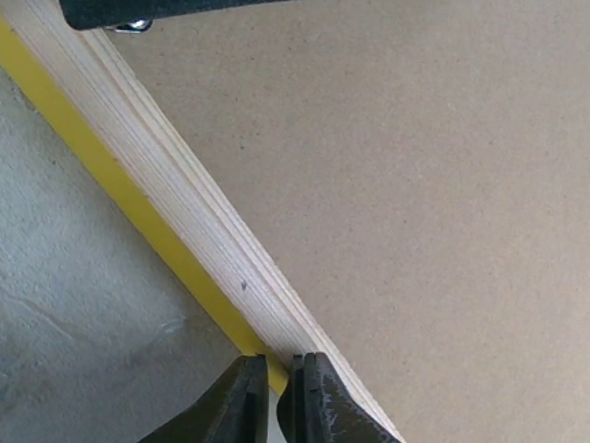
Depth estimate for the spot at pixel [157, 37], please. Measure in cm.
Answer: 14.4
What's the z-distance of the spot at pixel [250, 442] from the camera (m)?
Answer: 0.116
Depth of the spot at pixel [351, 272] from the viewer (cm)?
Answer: 18.0
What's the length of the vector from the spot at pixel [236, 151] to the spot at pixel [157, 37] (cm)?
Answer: 3.3
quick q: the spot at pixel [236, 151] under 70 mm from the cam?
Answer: nope
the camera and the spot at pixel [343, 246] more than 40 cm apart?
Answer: nope
